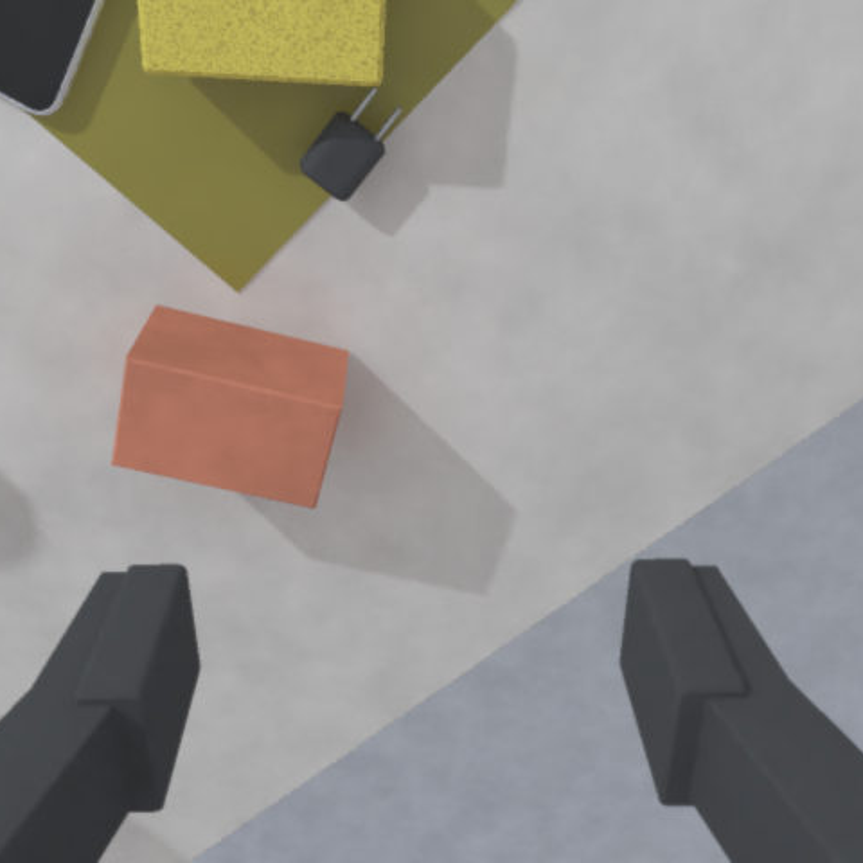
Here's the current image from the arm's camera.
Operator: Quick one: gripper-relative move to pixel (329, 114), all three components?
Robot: It needs 31 millimeters to the left, 10 millimeters up and 321 millimeters forward.
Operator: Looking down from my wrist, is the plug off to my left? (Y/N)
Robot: Y.
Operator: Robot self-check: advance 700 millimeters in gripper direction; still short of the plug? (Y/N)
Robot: N.
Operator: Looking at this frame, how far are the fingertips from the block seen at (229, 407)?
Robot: About 293 millimeters.
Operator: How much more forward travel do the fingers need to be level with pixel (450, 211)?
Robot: 323 millimeters ahead.
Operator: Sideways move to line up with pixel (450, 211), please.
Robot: Roughly 20 millimeters to the right for pixel (450, 211).
